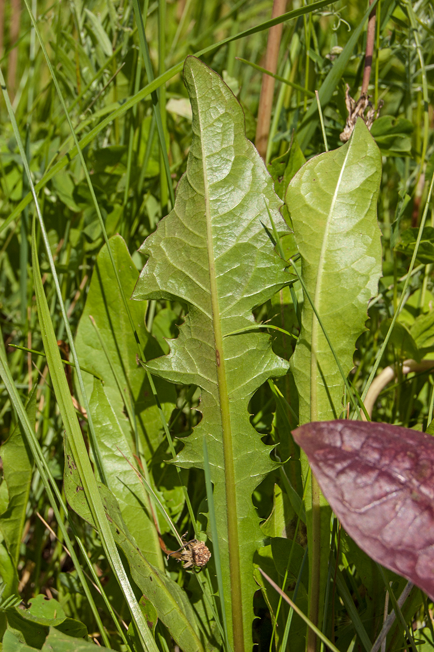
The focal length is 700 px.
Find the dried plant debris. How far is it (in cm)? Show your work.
Pixel: (359, 112)
Edges: (342, 141), (368, 96)
Apparent size = √((368 - 342)² + (141 - 96)²) = 52 px
Physical size ≈ 2.1 cm
Distance = focal length · physical size / apparent size = 700 · 2.1 / 52 = 28.3 cm
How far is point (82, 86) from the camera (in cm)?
34.8
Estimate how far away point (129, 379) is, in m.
0.266
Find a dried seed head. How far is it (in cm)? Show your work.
Pixel: (192, 554)
Edges: (168, 555), (210, 554)
Apparent size = √((210 - 168)² + (555 - 554)²) = 42 px
Physical size ≈ 1.4 cm
Distance = focal length · physical size / apparent size = 700 · 1.4 / 42 = 23.3 cm
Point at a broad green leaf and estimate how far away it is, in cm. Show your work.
Pixel: (333, 295)
Edges: (313, 620), (360, 119)
Apparent size = √((360 - 313)² + (620 - 119)²) = 503 px
Physical size ≈ 16.8 cm
Distance = focal length · physical size / apparent size = 700 · 16.8 / 503 = 23.4 cm
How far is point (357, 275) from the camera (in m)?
0.232
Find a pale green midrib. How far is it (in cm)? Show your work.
Pixel: (318, 295)
Edges: (310, 420), (351, 140)
Apparent size = √((351 - 310)² + (420 - 140)²) = 283 px
Physical size ≈ 9.5 cm
Distance = focal length · physical size / apparent size = 700 · 9.5 / 283 = 23.5 cm
